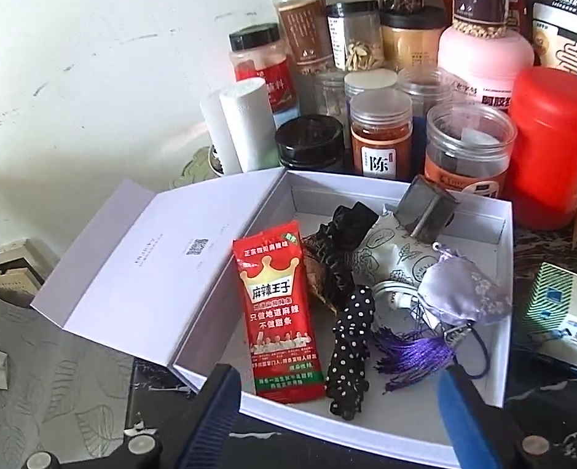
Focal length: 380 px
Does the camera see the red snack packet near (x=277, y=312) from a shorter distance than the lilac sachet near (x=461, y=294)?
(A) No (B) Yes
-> (A) No
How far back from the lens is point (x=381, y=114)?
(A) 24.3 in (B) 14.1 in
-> (B) 14.1 in
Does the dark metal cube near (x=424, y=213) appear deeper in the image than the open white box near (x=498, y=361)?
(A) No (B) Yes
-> (B) Yes
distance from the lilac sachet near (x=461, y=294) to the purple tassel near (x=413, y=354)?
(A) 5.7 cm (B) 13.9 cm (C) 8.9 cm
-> (A) 5.7 cm
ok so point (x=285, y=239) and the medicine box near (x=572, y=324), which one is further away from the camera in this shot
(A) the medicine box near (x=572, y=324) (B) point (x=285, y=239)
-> (B) point (x=285, y=239)
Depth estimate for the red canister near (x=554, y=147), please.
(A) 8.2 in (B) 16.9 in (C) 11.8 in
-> (C) 11.8 in
